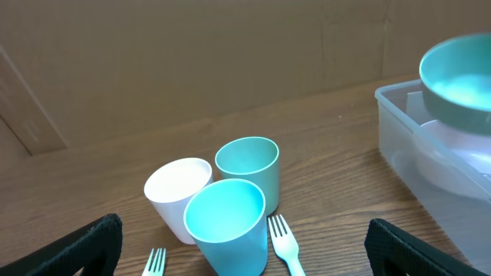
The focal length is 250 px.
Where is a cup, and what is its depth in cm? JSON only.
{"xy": [173, 184], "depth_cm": 30.0}
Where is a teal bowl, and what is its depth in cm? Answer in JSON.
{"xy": [456, 61], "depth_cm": 26.4}
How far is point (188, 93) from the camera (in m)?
0.58
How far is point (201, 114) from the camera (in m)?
0.61
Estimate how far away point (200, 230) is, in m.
0.24
